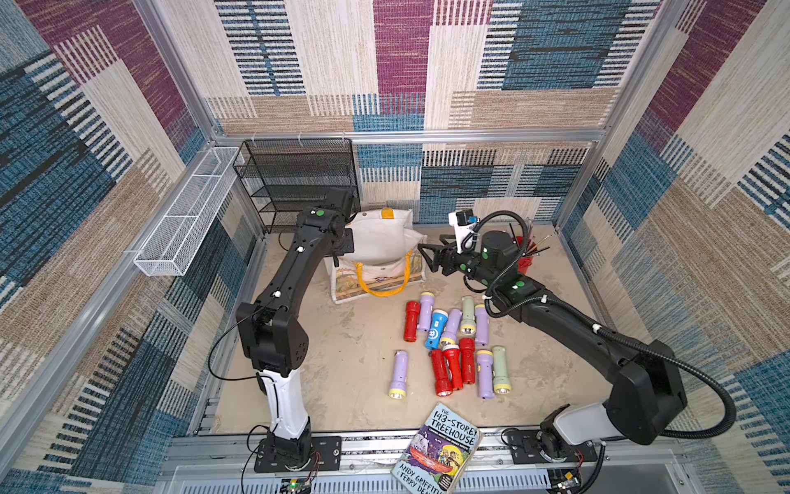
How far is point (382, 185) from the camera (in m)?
1.130
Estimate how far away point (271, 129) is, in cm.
94.9
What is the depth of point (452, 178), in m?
1.114
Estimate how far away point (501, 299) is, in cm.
60.2
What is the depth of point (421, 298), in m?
0.995
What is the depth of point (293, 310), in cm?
51.8
